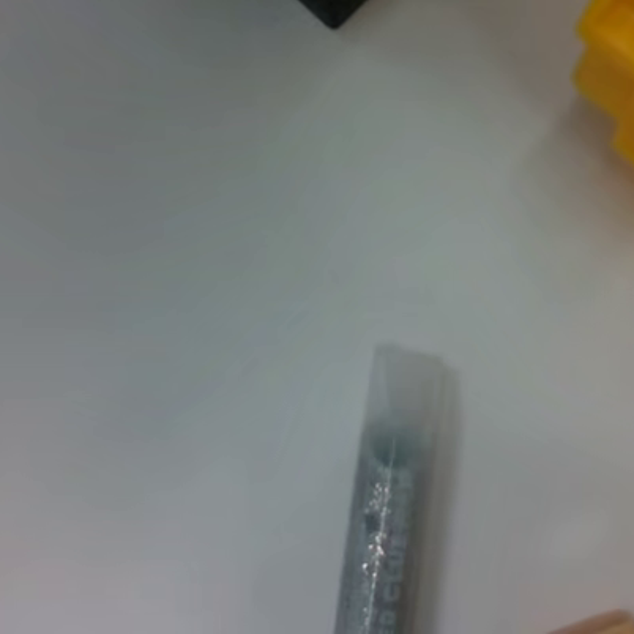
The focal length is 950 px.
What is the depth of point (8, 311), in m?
0.203
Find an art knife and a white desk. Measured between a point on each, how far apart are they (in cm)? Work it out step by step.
Art knife: at (395, 510), depth ≈ 18.5 cm
White desk: at (101, 273), depth ≈ 20.4 cm
Gap in the image plane ≈ 7.7 cm
Depth gap = 20.4 − 18.5 = 1.9 cm
Total distance = √(gap in the image plane² + depth gap²) = √(7.7² + 1.9²) = 7.9 cm
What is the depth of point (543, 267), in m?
0.204
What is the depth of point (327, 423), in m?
0.198
